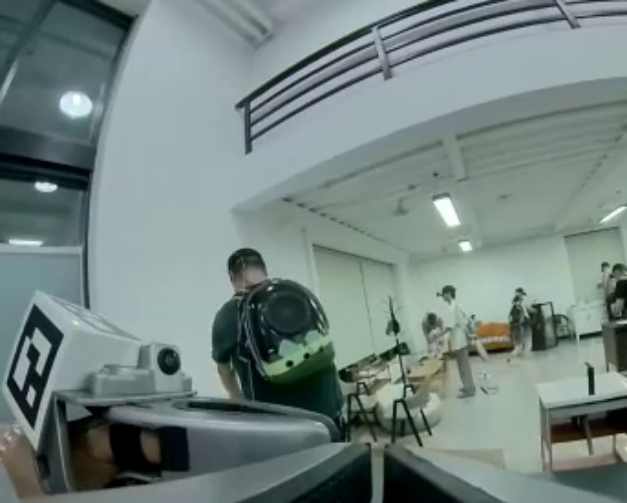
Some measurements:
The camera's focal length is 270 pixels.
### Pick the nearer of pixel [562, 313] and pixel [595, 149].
Pixel [595, 149]

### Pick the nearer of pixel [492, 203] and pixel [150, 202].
Pixel [150, 202]

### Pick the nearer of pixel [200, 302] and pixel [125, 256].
Pixel [125, 256]

